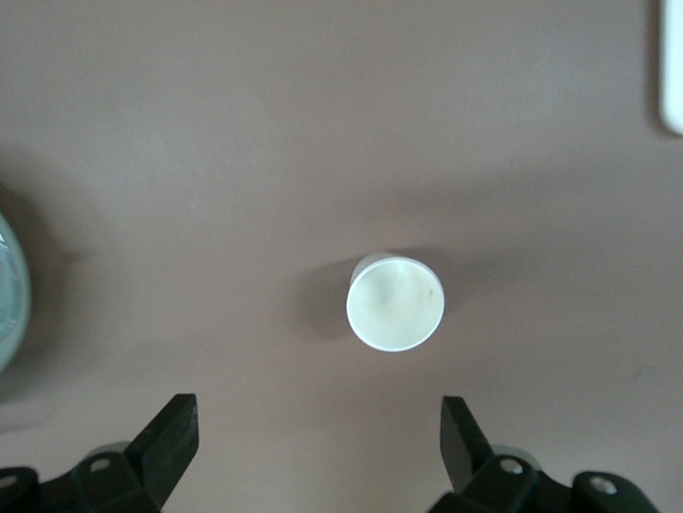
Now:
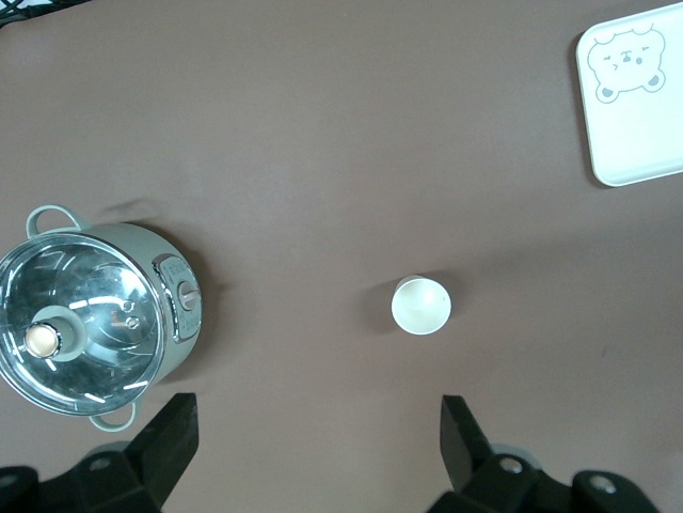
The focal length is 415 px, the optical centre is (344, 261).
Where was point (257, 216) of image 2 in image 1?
[131, 141]
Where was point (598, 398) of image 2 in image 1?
[622, 437]
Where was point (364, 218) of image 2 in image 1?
[309, 157]
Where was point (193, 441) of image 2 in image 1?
on the gripper
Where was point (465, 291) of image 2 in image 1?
[461, 280]
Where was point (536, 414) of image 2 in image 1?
[538, 457]
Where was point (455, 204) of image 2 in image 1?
[453, 146]
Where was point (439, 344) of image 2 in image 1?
[412, 358]
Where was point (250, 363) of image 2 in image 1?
[118, 379]
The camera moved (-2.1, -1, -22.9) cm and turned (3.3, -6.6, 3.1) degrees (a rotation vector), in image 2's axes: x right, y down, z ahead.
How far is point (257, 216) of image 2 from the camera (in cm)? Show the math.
Match in image 1: (131, 141)
Lens distortion: small
With the camera's turn undone = (131, 141) rotated by (-3.3, 6.6, -3.1) degrees = (186, 181)
Parallax in x = 186 - 257 = -71 px
Pixels from centre = 186 - 344 = -158 px
Depth = (focal length * move right - pixels from centre * move ahead) / parallax = (415 * (-2.1) - (-158) * (-22.9)) / (-71) = (-871.5 - 3618.2) / (-71) = -4489.7 / (-71) = 63.2 cm
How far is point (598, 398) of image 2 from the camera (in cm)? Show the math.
Match in image 1: (622, 437)
Lens distortion: small
With the camera's turn undone = (622, 437) rotated by (-3.3, 6.6, -3.1) degrees = (718, 466)
Parallax in x = 718 - 598 = 120 px
Pixels from centre = 718 - 344 = 374 px
Depth = (focal length * move right - pixels from centre * move ahead) / parallax = (415 * (-2.1) - 374 * (-22.9)) / 120 = (-871.5 - (-8564.6)) / 120 = 7693.1 / 120 = 64.1 cm
